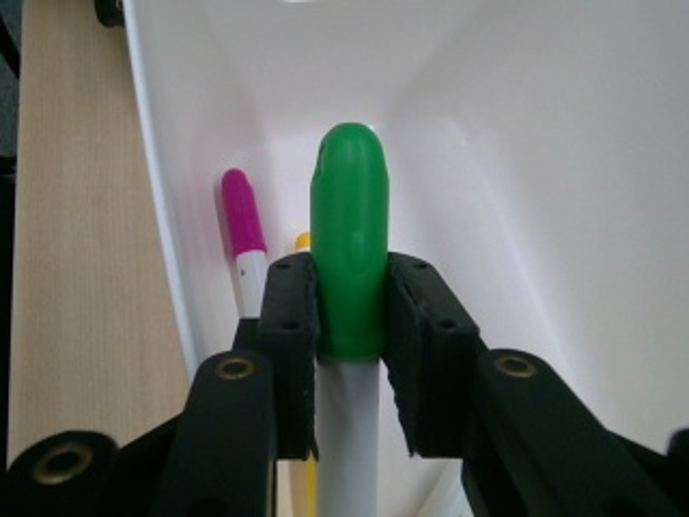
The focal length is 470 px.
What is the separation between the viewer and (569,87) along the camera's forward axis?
0.218 m

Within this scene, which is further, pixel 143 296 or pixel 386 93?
pixel 386 93

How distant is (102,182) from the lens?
0.235 m

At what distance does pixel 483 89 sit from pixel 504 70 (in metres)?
0.016

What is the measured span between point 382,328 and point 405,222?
162 millimetres

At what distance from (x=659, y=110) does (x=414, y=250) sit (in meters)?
0.118

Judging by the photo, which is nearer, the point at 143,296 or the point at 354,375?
the point at 354,375

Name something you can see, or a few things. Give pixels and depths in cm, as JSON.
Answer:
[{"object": "green-capped marker", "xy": [352, 259], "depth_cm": 9.6}, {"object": "bin", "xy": [543, 171], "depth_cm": 24.5}, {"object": "magenta-capped marker", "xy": [242, 231], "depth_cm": 21.8}]

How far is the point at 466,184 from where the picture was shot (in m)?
0.269

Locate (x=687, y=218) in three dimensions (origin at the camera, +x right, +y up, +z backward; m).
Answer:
(0.128, 0.015, -0.184)

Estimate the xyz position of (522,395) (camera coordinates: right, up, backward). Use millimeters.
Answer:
(24, -19, -65)

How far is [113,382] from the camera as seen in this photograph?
20.6 centimetres

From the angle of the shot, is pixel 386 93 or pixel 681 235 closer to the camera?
pixel 681 235

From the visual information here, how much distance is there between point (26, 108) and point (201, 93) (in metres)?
0.117

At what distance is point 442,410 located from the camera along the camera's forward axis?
77mm

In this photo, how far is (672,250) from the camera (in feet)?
0.634

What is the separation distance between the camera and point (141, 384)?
8.19 inches

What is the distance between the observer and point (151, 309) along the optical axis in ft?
0.719
